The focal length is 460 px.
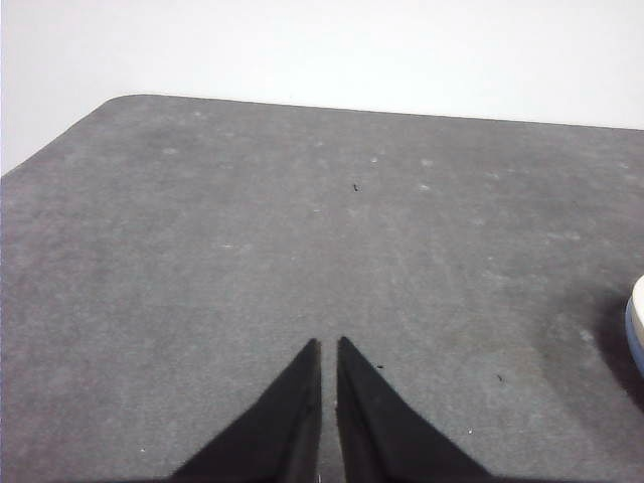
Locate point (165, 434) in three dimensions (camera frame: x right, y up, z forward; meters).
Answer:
(-0.082, -0.096, 0.229)

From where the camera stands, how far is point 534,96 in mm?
704

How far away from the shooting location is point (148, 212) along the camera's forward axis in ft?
1.327

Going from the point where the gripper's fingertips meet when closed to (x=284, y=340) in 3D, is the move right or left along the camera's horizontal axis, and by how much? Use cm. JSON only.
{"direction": "left", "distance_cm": 3.0}

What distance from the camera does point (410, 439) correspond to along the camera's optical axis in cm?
7.6

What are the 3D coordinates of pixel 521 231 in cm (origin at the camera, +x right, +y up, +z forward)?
(18.0, 0.9, 42.9)

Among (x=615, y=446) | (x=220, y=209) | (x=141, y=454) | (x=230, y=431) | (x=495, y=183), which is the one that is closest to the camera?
(x=230, y=431)

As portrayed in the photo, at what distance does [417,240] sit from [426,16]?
39.6cm

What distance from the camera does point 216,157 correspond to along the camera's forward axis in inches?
20.45

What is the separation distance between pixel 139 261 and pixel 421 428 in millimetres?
311

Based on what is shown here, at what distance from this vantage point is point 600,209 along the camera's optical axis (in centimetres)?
48.2

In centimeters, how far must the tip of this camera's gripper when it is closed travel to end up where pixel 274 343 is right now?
17.0

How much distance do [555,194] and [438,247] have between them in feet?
0.652

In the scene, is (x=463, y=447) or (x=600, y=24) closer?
(x=463, y=447)

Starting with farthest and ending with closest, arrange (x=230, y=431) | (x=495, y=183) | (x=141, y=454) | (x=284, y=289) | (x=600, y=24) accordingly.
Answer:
(x=600, y=24) > (x=495, y=183) > (x=284, y=289) > (x=141, y=454) > (x=230, y=431)

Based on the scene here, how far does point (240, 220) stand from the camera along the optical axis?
1.336 ft

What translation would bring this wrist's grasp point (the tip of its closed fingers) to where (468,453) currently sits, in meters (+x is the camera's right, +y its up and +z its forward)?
(0.069, -0.078, 0.110)

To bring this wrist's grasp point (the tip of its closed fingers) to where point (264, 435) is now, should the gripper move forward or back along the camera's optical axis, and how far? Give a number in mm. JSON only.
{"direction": "back", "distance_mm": 46}

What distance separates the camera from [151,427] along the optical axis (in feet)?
0.760

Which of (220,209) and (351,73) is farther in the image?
(351,73)

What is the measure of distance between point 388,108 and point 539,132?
0.749 feet

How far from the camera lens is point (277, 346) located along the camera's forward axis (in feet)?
0.930

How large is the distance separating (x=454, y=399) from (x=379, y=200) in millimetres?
241

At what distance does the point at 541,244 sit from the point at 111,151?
456mm

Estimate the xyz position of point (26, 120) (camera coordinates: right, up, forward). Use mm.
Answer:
(-460, 185, 696)

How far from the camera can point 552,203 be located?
19.08 inches
